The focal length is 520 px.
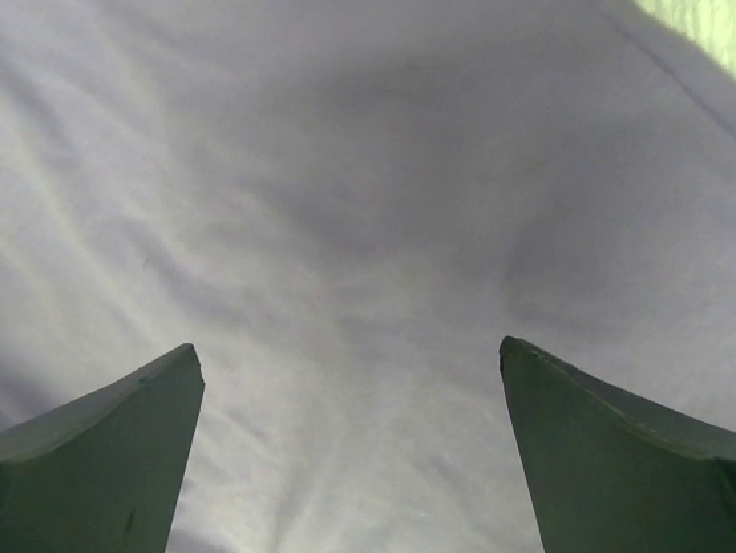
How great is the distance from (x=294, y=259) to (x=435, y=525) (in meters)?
0.14

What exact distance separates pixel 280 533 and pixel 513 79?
0.24 metres

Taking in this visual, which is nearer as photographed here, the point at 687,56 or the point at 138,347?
the point at 687,56

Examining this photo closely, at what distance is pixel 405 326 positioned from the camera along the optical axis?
0.19 metres

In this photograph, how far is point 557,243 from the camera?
0.510 feet

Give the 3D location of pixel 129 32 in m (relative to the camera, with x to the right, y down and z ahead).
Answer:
(-0.078, -0.079, 0.169)

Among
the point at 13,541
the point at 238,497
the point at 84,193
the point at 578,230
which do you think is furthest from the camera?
the point at 238,497

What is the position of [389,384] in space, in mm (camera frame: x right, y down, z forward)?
(9, 42, 205)

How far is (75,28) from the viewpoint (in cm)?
17.6

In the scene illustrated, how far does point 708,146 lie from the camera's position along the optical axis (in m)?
0.13

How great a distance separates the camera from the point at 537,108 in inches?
5.55

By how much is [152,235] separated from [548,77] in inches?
6.34

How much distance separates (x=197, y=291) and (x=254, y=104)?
0.09m

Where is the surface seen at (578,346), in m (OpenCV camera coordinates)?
(0.067, 0.022, 0.168)

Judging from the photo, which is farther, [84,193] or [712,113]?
[84,193]

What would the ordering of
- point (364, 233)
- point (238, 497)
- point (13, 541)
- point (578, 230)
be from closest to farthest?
point (13, 541) → point (578, 230) → point (364, 233) → point (238, 497)

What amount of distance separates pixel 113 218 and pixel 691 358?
0.720 ft

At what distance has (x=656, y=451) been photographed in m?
0.07

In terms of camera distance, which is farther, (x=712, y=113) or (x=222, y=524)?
(x=222, y=524)

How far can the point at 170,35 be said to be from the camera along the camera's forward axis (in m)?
0.17

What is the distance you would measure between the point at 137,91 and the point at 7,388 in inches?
7.91

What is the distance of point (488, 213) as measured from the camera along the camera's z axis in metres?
0.16

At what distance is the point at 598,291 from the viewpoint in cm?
15.8
